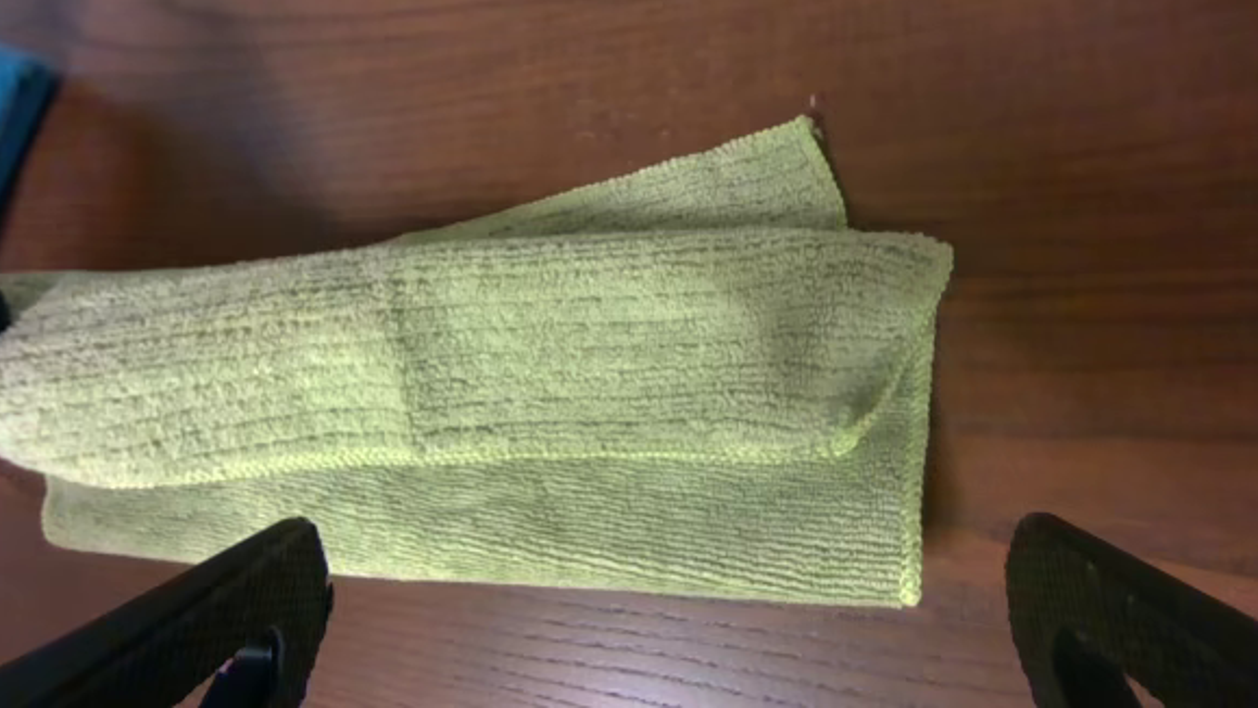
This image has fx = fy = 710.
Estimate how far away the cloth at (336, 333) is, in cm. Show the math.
Physical size ≈ 26.3 cm
Edges: (16, 315), (929, 368)
Apparent size = √((929 - 16)² + (368 - 315)²) = 915 px
Distance = focal length · physical size / apparent size = 710 · 26.3 / 915 = 20.4 cm
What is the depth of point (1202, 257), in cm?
16.8
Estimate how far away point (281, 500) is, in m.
0.233
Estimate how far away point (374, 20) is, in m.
0.284
